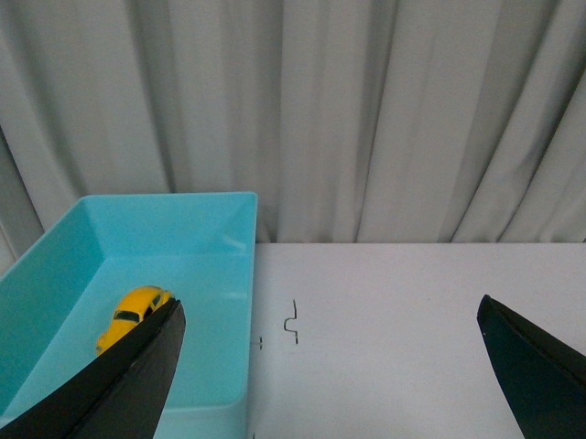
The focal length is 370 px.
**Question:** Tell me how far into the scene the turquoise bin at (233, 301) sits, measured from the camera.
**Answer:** It's 46.3 centimetres away.

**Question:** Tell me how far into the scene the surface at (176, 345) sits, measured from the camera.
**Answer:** It's 9.5 centimetres away.

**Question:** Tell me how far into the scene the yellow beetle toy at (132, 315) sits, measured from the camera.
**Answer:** It's 38.6 centimetres away.

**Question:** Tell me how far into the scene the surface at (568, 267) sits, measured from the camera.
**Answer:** It's 54.1 centimetres away.

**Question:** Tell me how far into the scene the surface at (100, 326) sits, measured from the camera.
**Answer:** It's 42.7 centimetres away.

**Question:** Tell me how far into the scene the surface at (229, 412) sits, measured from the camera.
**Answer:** It's 25.2 centimetres away.

